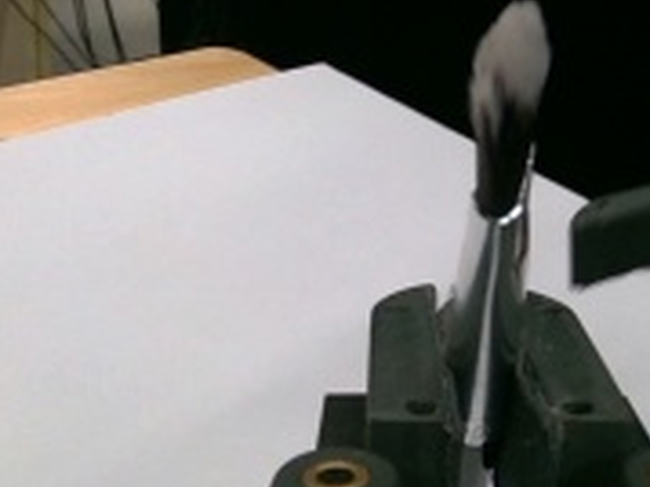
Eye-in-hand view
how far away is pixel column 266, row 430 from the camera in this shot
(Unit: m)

~0.303 m

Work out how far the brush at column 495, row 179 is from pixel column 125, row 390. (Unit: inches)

~10.2 in

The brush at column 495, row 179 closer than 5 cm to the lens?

no

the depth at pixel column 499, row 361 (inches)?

~3.3 in

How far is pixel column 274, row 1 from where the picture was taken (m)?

~1.497 m

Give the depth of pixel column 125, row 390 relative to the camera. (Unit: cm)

~30.9 cm

